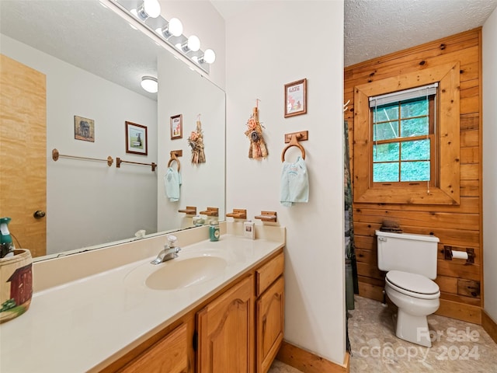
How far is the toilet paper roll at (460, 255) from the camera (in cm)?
174.7
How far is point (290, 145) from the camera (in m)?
1.328
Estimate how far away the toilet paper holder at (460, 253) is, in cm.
176.8
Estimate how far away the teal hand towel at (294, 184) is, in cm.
128.8
